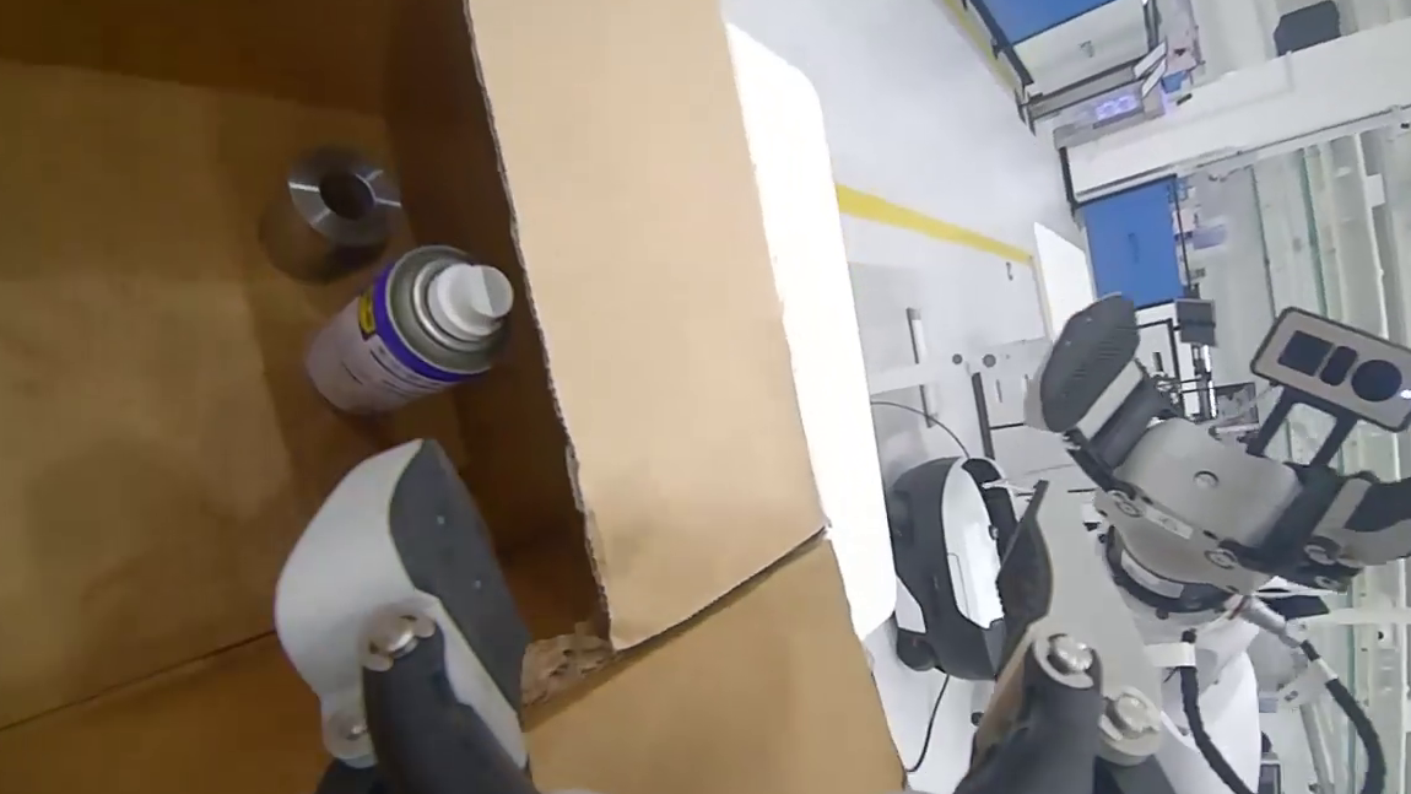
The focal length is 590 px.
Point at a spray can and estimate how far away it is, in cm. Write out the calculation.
Pixel: (426, 324)
Endpoints: (368, 289), (459, 382)
Span in the image = sqrt((459 - 368)^2 + (382 - 289)^2) = 130 px
Physical span: about 4.0 cm
Depth = focal length * physical span / span in the image = 590 * 4.0 / 130 = 18.2 cm
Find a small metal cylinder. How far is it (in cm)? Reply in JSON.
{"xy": [333, 212], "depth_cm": 21.4}
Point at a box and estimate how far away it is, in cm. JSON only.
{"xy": [180, 0], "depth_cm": 17.4}
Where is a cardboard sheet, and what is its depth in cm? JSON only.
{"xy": [606, 73], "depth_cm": 17.1}
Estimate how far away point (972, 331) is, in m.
3.069
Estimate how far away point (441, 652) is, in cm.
7.6
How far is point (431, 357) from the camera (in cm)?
18.7
